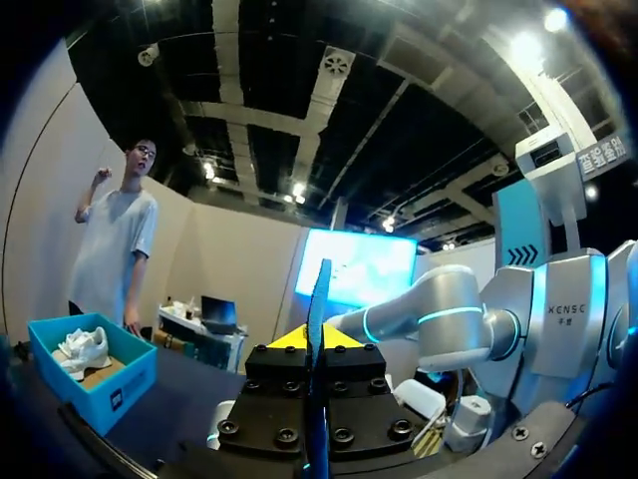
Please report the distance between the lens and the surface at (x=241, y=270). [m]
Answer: 2.198 metres.
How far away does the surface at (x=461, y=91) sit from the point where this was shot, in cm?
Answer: 243.1 centimetres.
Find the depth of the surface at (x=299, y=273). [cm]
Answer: 204.9 centimetres.
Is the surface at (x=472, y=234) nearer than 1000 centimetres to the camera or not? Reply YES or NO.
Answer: YES.
